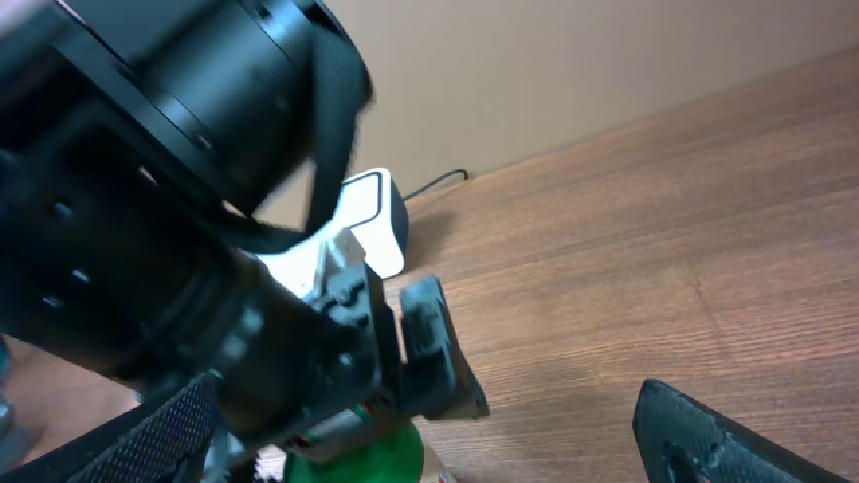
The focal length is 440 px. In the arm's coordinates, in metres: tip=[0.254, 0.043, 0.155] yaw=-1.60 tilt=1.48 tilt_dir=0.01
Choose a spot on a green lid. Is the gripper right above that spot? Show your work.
Green lid: pixel (385, 462)
Spot straight below the gripper: below the picture
Error right in the picture ≈ -0.056 m
Error up in the picture ≈ 0.049 m
Picture right, in the arm's axes = (cos(yaw), sin(yaw)) = (cos(-1.60), sin(-1.60)) = (-0.029, -1.000)
Picture up, in the arm's axes = (-sin(yaw), cos(yaw)) = (1.000, -0.029)
Move = error right × picture right + error up × picture up = -0.056 × (-0.029, -1.000) + 0.049 × (1.000, -0.029) = (0.051, 0.055) m
New position = tip + move = (0.254, 0.043) + (0.051, 0.055) = (0.305, 0.098) m
Distance to move = √(0.051² + 0.055²) = 0.075 m
Lined up (within 0.02 m)? 0.075 ≥ 0.02, so no
